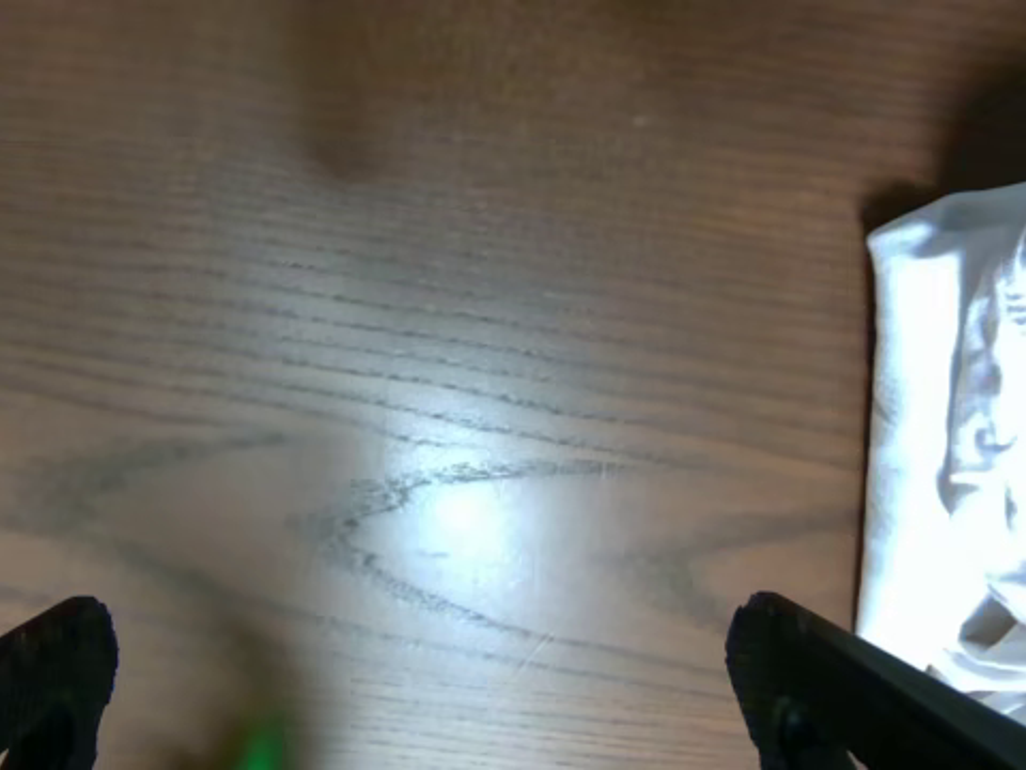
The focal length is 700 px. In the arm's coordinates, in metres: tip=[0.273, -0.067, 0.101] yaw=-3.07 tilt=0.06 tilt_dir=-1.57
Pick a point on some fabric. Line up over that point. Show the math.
Fabric: pixel (982, 584)
Spot straight below the gripper: (420, 352)
Offset right in the picture ≈ 0.183 m
Offset up in the picture ≈ -0.077 m
Picture right, in the arm's axes = (cos(yaw), sin(yaw)) = (cos(-3.07), sin(-3.07)) = (-0.997, -0.072)
Picture up, in the arm's axes = (-sin(yaw), cos(yaw)) = (0.072, -0.997)
Move = offset right * picture right + offset up * picture up = 0.183 * (-0.997, -0.072) + (-0.077) * (0.072, -0.997) = (-0.188, 0.064) m
New position = tip + move = (0.273, -0.067) + (-0.188, 0.064) = (0.085, -0.003) m
Length of the move = sqrt((-0.188)^2 + 0.064^2) = 0.199 m
Lined up before moving (within 0.02 m)? 0.199 >= 0.02, so no
